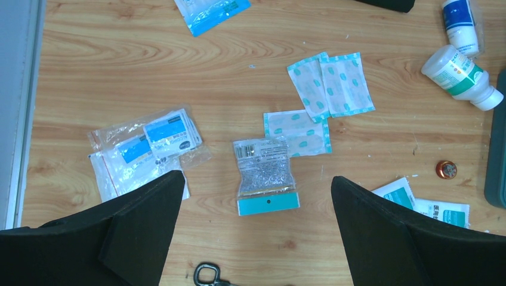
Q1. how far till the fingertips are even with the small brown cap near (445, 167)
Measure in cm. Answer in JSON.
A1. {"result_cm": 12.6}

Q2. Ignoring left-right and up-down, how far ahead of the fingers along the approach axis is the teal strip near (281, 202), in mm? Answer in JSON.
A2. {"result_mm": 77}

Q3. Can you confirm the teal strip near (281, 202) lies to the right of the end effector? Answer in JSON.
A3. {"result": true}

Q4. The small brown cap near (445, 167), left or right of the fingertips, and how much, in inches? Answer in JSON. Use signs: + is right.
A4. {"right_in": 10.1}

